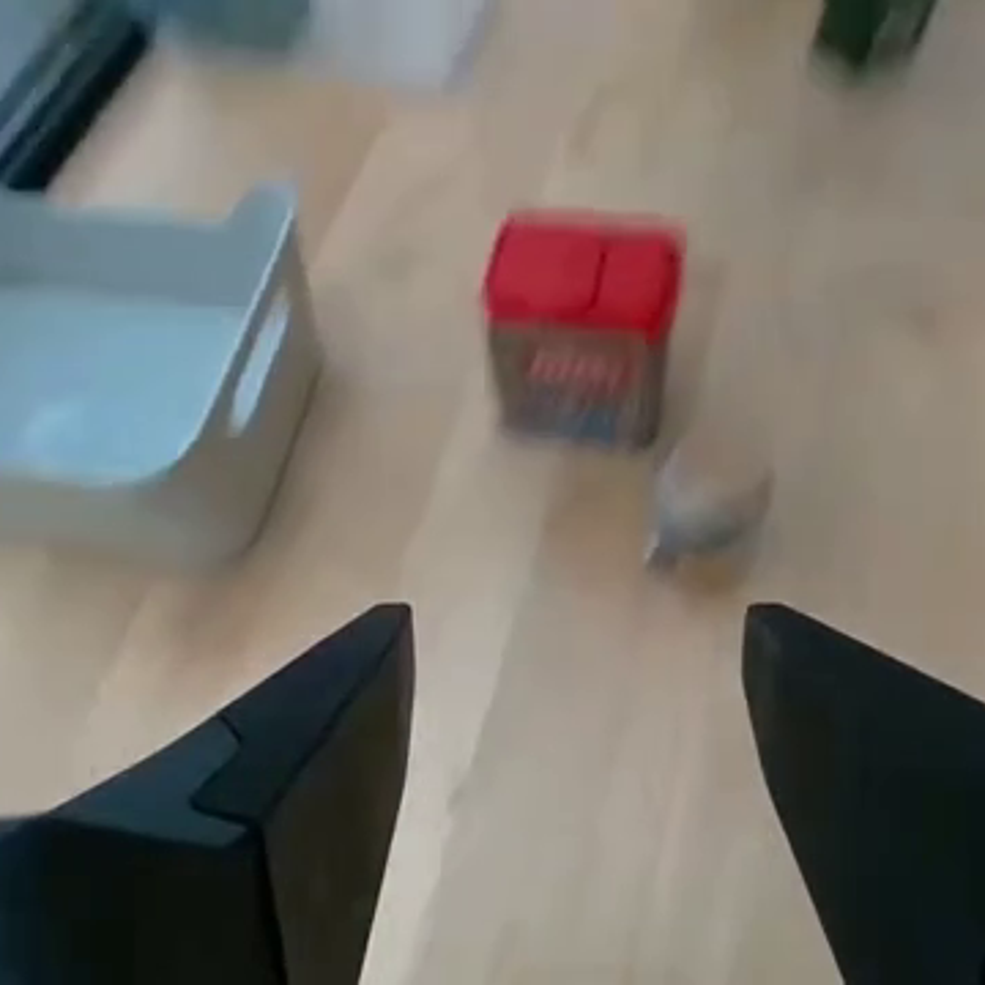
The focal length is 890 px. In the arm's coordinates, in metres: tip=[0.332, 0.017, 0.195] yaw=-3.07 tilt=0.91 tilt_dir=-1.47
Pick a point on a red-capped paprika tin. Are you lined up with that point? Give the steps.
Red-capped paprika tin: pixel (584, 277)
Where the gripper would land, going straight down: (554, 900)
Offset right in the image: about 0.015 m
Offset up in the image: about 0.178 m
Image right, in the arm's axes = (cos(yaw), sin(yaw)) = (cos(-3.07), sin(-3.07)) = (-0.997, -0.072)
Image up, in the arm's axes = (-sin(yaw), cos(yaw)) = (0.072, -0.997)
Move = offset right * image right + offset up * image up = 0.015 * (-0.997, -0.072) + 0.178 * (0.072, -0.997) = (-0.002, -0.179) m
New position = tip + move = (0.332, 0.017) + (-0.002, -0.179) = (0.330, -0.162) m
Length of the move = sqrt((-0.002)^2 + (-0.179)^2) = 0.179 m
Lined up (within 0.02 m)? 0.179 >= 0.02, so no
